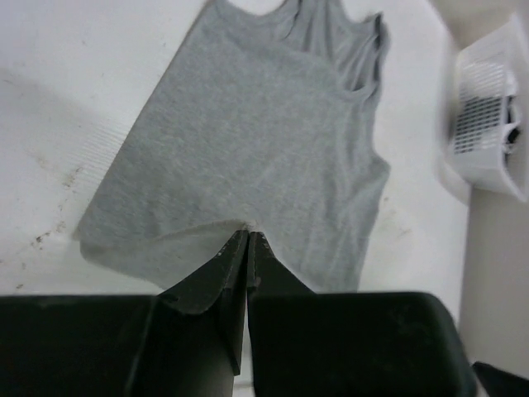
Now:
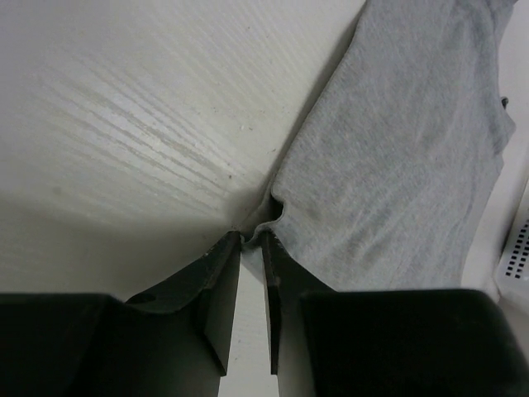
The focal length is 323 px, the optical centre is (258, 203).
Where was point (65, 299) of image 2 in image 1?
on the gripper
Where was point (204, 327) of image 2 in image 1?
on the gripper
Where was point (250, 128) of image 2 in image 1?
[168, 20]
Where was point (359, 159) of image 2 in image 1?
[249, 41]
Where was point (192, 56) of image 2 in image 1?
out of view
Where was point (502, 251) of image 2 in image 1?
[450, 138]
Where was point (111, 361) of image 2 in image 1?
on the gripper
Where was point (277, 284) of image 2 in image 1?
on the gripper
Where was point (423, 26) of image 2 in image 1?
out of view
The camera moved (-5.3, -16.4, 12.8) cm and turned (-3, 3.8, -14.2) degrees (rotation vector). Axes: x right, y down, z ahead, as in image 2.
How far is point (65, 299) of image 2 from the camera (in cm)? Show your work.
Same point in image 1: it moves with the camera, so can't triangulate
Depth by eye: about 3.5 cm
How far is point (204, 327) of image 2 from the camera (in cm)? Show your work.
Same point in image 1: it moves with the camera, so can't triangulate
Depth by eye: about 8.8 cm
